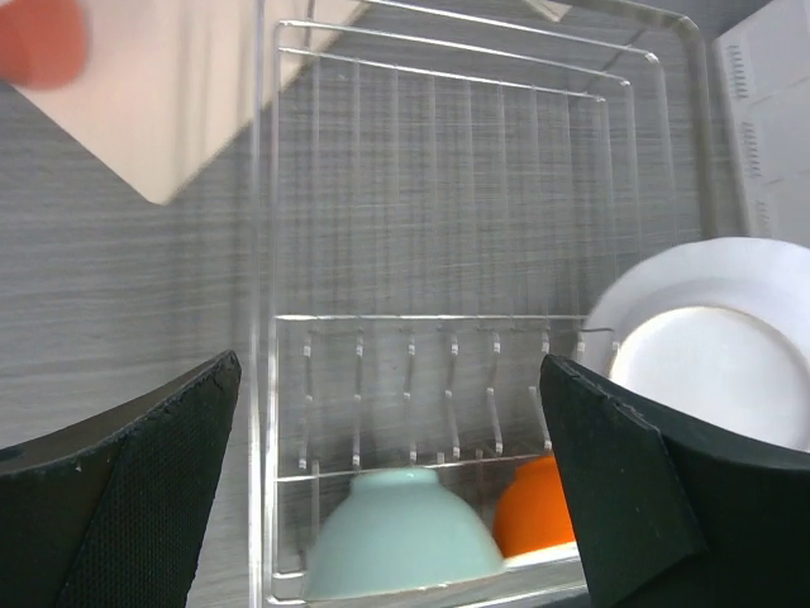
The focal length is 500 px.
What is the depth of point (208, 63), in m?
0.355
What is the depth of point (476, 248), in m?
0.409
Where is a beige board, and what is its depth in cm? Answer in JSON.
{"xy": [161, 98], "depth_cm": 34.6}
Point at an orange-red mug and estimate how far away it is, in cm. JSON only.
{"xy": [533, 522], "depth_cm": 29.2}
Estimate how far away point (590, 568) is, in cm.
11.5
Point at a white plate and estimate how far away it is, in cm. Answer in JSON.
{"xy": [706, 319], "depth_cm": 30.4}
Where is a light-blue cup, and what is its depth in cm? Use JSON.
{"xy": [403, 535], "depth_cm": 25.9}
